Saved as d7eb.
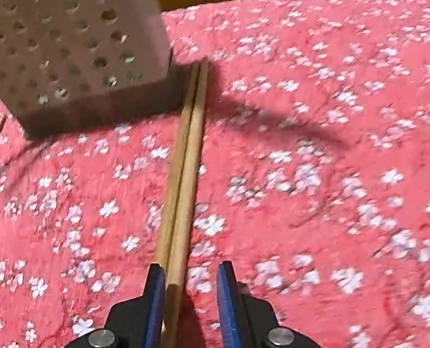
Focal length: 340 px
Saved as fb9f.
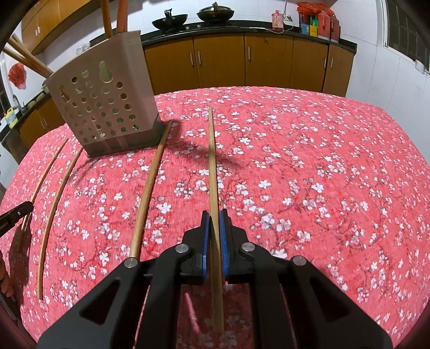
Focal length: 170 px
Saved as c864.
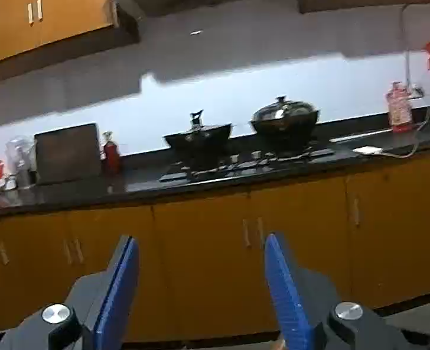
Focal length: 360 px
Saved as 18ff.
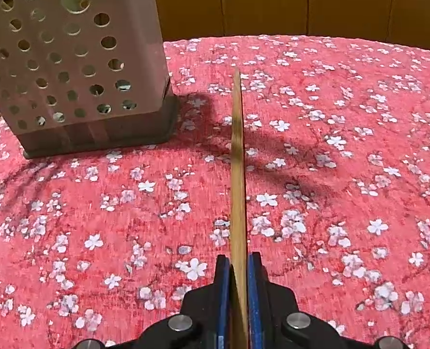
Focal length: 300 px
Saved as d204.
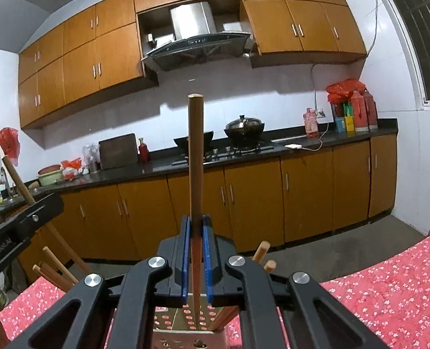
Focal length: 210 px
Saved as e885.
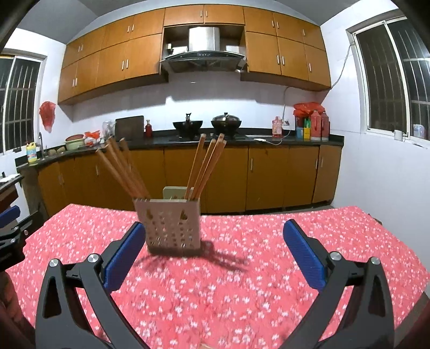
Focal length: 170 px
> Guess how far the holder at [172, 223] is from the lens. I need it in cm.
31.8
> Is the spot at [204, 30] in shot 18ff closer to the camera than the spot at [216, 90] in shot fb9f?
nope
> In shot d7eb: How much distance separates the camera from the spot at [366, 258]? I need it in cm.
13.0
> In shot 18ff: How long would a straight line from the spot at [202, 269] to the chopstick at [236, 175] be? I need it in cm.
5.5
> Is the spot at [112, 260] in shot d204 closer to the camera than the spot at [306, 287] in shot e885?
nope
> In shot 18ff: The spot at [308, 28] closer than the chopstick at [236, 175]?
nope
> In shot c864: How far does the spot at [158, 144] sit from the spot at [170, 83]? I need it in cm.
33.6
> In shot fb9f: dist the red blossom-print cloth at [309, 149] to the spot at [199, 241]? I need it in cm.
16.6
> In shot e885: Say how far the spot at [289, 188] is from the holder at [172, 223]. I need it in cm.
155.0
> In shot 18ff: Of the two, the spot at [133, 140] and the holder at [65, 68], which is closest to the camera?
holder at [65, 68]
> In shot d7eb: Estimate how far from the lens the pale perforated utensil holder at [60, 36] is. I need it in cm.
17.7
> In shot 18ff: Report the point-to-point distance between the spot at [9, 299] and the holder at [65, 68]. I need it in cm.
13.7
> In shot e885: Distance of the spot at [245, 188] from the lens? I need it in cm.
158.2
